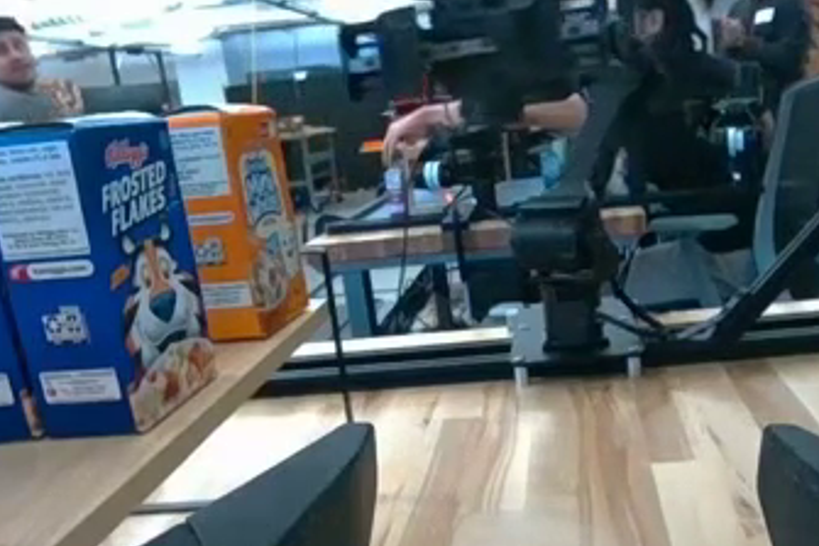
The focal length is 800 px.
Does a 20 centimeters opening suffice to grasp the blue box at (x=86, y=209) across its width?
yes

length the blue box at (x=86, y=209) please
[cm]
11.9 centimeters

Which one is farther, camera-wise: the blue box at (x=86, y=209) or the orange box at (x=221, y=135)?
the orange box

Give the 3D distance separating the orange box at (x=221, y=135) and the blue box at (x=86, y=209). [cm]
10.0 centimeters

